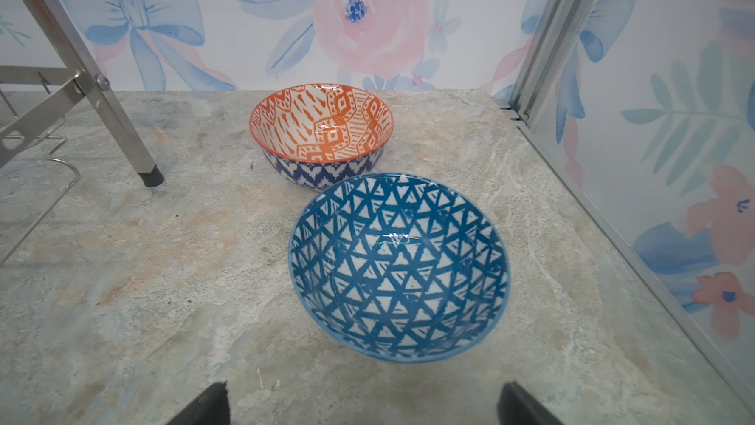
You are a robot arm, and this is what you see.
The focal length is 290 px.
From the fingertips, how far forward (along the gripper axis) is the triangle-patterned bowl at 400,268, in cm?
about 10.8cm
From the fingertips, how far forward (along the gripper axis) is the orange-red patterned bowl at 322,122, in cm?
about 24.2cm
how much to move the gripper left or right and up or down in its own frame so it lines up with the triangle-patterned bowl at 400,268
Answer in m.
right by 0.027m, down by 0.022m
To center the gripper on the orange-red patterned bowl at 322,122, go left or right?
left
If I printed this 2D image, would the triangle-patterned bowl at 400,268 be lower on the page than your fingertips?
no
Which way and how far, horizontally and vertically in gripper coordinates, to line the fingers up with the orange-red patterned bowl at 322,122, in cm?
left by 3.8cm, up by 5.5cm
